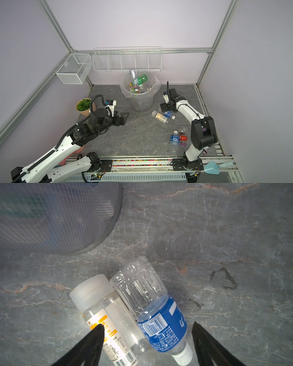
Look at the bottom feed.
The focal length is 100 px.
Which is closer, the orange-label bottle at [111, 317] or the blue-label bottle at [160, 325], to the gripper fingertips? Reply in plain English. Go with the blue-label bottle.
